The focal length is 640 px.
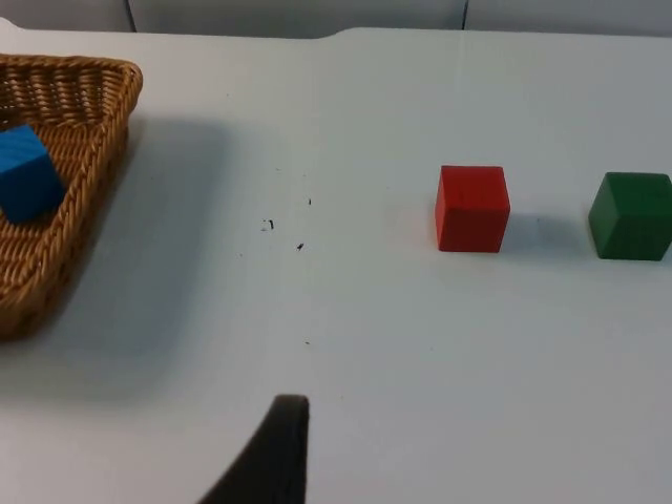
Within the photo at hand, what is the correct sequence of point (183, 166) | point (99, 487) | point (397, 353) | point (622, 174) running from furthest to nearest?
1. point (183, 166)
2. point (622, 174)
3. point (397, 353)
4. point (99, 487)

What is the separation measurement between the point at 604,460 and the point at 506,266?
0.542ft

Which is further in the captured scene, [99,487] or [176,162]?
[176,162]

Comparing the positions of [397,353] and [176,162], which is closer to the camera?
[397,353]

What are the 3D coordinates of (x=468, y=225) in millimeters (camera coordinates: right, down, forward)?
(103, -35, 494)

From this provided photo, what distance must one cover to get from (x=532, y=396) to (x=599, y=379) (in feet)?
0.16

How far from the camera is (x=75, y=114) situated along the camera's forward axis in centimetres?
61.3

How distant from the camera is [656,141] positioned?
60.9cm

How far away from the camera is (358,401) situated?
43.2 centimetres

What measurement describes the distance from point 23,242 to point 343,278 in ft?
0.85

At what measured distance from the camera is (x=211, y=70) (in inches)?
27.37

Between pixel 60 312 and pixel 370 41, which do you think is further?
pixel 370 41

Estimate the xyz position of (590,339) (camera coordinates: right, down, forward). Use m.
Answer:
(0.183, 0.050, 0.463)

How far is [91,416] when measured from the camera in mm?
428

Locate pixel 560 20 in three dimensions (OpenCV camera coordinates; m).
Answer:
(0.263, -0.292, 0.754)

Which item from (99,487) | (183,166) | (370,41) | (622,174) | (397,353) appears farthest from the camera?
(370,41)

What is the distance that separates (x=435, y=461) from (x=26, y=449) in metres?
0.26

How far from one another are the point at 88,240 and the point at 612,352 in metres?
0.41

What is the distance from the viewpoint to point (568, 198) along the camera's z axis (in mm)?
559

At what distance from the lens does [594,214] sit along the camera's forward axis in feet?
1.73

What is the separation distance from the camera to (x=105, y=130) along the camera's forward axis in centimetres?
52.5

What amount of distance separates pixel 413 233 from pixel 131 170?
0.27m

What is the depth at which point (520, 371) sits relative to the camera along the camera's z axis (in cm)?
44.6
